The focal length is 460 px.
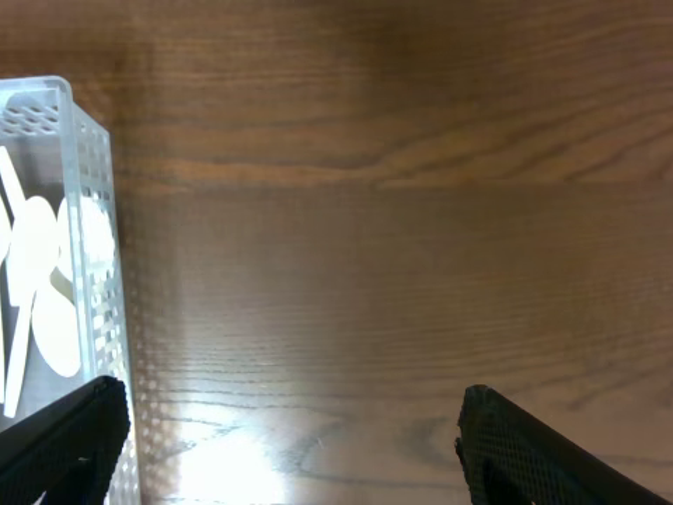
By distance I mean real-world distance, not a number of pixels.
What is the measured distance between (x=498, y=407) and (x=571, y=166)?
335mm

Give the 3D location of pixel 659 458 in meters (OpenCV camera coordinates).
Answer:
(0.256, 0.164, 0.388)

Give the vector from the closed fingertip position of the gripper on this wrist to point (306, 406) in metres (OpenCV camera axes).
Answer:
(-0.014, 0.084, 0.258)

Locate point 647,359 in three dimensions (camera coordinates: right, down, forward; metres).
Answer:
(0.243, 0.085, 0.383)

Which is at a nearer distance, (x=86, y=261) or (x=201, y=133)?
(x=86, y=261)

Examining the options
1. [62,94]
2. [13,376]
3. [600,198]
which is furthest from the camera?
[600,198]

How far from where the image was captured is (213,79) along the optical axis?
0.33 metres

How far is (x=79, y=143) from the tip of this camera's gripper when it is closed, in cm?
23.2

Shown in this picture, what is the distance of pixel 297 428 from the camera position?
352 millimetres

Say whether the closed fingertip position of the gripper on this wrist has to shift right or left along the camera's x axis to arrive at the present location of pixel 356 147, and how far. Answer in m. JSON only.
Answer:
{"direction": "right", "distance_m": 0.024}

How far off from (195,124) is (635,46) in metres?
0.34

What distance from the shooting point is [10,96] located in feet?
0.78

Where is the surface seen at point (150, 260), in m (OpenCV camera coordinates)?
(-0.140, 0.006, 0.331)

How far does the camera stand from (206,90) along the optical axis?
1.083 feet

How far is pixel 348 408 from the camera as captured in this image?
0.36 meters

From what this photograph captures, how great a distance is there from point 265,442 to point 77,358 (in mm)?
155

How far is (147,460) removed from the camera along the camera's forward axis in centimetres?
33.9

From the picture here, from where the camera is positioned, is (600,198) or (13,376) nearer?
(13,376)

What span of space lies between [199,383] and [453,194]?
24.2 cm

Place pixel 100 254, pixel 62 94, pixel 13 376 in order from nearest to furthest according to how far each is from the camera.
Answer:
pixel 62 94 < pixel 100 254 < pixel 13 376

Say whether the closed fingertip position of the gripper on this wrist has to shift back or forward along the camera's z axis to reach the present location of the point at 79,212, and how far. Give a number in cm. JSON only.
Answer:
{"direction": "forward", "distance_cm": 14.6}

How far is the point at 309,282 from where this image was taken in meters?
0.35

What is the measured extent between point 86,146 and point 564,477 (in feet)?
0.97

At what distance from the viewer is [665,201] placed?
37.8cm

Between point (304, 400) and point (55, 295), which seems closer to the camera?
point (55, 295)

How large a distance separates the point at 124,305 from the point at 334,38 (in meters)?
0.26

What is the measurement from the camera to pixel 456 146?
0.36 m
